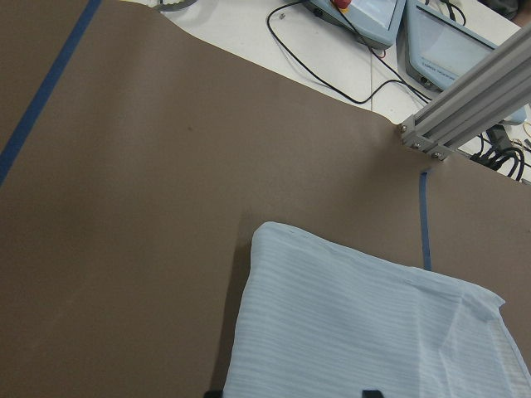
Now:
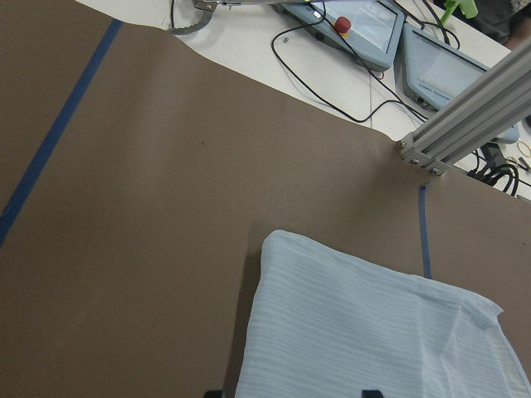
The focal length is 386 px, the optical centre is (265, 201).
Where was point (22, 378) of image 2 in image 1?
out of view
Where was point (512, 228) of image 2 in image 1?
[516, 215]
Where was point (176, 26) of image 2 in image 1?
[164, 2]
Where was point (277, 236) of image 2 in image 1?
[268, 229]
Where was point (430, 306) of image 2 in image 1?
[429, 299]
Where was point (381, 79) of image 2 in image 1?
[382, 57]
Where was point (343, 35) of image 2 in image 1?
[342, 10]
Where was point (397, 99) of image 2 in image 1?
[399, 79]
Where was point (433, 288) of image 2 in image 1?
[432, 281]
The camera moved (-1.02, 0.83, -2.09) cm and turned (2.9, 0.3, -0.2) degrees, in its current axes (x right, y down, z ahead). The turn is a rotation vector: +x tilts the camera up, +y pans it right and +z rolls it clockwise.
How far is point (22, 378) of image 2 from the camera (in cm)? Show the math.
In image 1: out of view, so can't triangulate
Estimated depth ≈ 24.1 cm
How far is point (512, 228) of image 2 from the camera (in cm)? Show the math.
In image 1: (516, 215)
Lens distortion: small
Corrected for the turn = (516, 215) rotated by (-2.9, -0.3, 0.2) degrees = (514, 235)
Shift in y = 235 − 228 = 7 px, too small to triangulate
Estimated depth ≈ 53.6 cm
